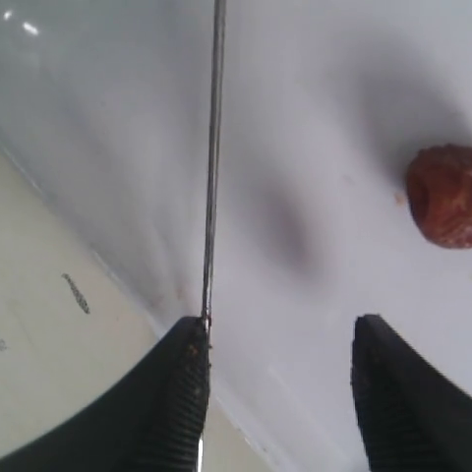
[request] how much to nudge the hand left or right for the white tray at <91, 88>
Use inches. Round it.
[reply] Left 2 inches.
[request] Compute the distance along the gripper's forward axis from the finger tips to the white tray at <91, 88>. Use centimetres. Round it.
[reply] 3 centimetres.
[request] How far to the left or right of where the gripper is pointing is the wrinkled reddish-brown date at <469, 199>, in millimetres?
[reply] Right 39 millimetres.
